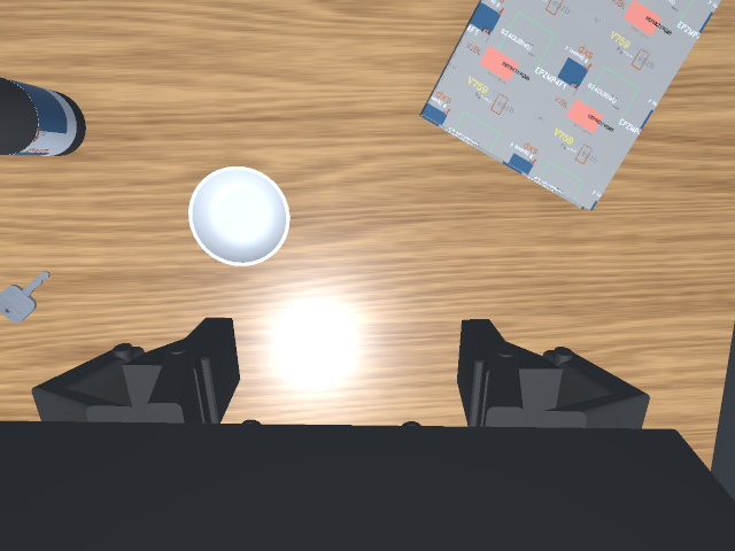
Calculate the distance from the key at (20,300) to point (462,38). The direct distance between the key at (20,300) and point (462,38) works out to 43.3 cm.
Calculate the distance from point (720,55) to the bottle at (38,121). The direct distance between point (720,55) and the bottle at (38,121) works out to 54.1 cm.
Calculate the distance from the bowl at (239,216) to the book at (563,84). The direct distance between the bowl at (239,216) and the book at (563,84) works out to 29.1 cm.
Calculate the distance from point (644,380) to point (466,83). The direct distance between point (644,380) and point (466,83) works out to 33.8 cm.
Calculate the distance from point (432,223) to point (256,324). The direct distance between point (432,223) and point (256,324) works out to 18.4 cm.
